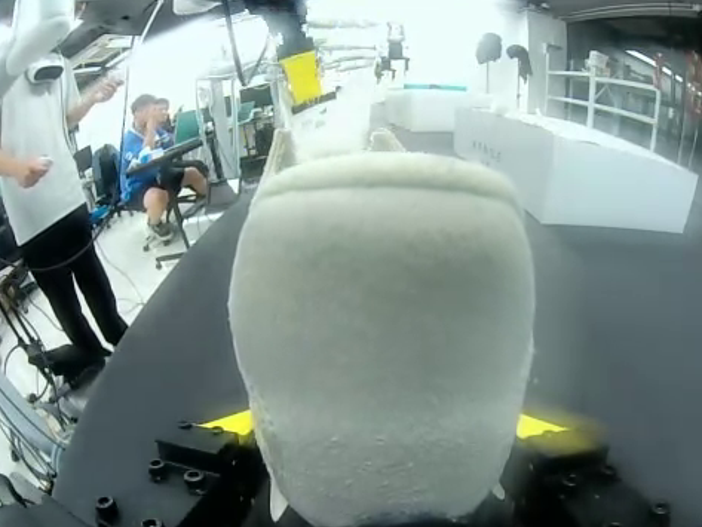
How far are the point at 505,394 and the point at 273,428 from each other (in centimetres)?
5.3

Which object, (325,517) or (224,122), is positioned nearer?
(325,517)

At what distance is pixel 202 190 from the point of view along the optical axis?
2332 millimetres

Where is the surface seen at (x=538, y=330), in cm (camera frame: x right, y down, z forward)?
(11.4, 3.9, 16.5)

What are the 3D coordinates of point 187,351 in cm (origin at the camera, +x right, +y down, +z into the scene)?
(-11.0, 5.4, 18.2)

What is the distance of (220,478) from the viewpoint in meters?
0.06

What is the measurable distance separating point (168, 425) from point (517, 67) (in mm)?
5050

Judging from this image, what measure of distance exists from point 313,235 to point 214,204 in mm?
1993

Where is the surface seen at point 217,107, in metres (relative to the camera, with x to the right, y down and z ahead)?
(-0.907, -1.045, 1.772)

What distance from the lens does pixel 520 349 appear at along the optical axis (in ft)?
0.18

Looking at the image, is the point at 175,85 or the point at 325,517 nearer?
the point at 325,517

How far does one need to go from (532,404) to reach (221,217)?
39.4 centimetres

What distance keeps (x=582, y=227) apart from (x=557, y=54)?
5.15m

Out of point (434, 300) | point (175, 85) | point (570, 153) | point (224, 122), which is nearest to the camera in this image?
point (434, 300)

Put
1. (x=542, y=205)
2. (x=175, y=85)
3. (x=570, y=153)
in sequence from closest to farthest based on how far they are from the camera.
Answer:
(x=570, y=153)
(x=542, y=205)
(x=175, y=85)

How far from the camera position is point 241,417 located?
91 mm

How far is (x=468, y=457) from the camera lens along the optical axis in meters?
0.06

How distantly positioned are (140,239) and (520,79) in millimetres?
5098

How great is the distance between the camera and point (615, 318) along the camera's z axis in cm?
16.1

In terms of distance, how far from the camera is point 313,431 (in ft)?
0.20

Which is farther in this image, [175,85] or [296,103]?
[175,85]

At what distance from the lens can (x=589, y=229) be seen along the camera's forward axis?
277 millimetres

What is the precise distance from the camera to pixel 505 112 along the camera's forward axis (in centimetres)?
48.5
